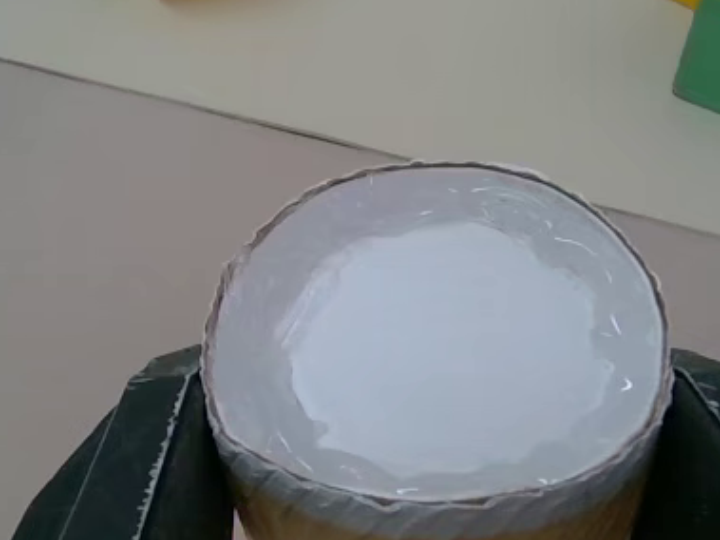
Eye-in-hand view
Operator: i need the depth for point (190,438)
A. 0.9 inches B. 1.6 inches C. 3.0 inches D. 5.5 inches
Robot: C
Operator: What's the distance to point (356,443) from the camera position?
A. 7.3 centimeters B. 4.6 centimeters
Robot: A
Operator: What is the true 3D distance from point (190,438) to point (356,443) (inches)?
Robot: 0.7 inches
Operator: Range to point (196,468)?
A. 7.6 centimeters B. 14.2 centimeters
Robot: A
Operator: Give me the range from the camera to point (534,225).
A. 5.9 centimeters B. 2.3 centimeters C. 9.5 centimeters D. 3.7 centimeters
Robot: C
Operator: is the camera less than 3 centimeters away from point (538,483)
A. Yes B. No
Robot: B
